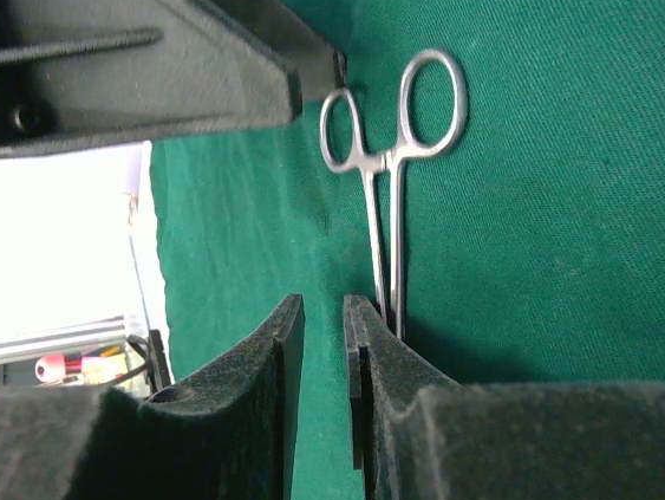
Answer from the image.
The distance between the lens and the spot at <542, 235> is 89 mm.
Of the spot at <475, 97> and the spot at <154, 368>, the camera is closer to the spot at <475, 97>.
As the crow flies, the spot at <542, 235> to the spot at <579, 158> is 16 mm.
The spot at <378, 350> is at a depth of 95 mm.
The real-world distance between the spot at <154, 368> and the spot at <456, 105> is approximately 494 mm.
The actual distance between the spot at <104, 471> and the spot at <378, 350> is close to 68 mm.
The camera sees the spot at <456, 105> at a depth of 104 mm.
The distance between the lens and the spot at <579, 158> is 81 mm.
